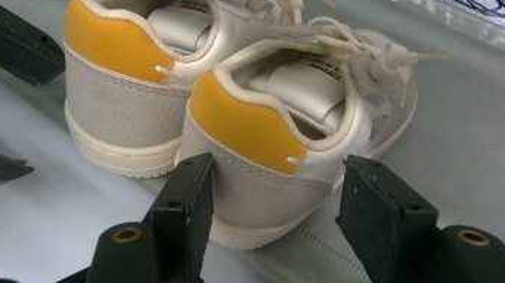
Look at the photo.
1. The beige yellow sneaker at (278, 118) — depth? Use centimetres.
10.7
